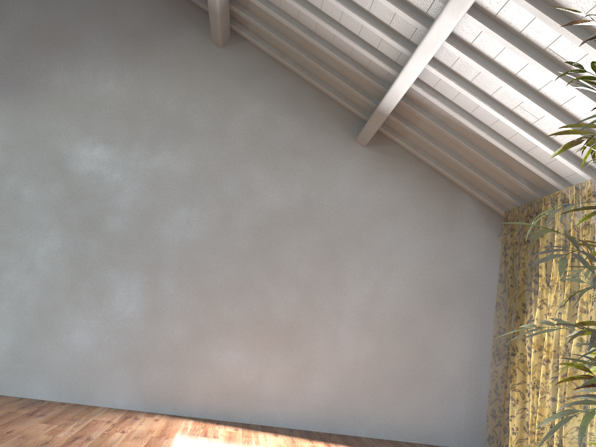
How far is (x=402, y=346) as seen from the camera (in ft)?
21.2

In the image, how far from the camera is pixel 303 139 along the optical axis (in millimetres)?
6712

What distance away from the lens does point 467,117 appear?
17.3 ft

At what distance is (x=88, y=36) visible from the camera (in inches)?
262

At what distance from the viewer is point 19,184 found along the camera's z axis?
20.8 ft

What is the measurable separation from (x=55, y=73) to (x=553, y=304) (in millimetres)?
20111

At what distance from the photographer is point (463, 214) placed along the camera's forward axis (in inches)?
266

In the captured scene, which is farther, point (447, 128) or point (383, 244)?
point (383, 244)

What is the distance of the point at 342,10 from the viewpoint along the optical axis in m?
4.93

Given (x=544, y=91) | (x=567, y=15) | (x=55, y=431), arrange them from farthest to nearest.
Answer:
(x=55, y=431)
(x=544, y=91)
(x=567, y=15)

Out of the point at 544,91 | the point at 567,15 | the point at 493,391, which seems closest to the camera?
the point at 567,15

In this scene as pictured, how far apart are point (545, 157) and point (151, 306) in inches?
164

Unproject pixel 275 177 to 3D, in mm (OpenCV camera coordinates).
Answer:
(-257, -522, 6620)

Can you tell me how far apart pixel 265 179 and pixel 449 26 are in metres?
3.12

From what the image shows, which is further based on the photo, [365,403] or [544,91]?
[365,403]

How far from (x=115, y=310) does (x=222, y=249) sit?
129cm

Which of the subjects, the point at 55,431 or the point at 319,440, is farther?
the point at 319,440

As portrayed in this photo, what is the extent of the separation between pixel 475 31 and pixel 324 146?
2.72 m

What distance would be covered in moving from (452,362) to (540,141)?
2.79 m

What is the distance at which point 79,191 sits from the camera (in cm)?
639

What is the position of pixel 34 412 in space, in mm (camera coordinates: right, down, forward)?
(-2403, 1725, 5382)

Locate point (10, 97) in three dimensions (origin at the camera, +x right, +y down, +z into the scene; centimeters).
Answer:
(-313, -138, 647)

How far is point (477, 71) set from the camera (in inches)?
183
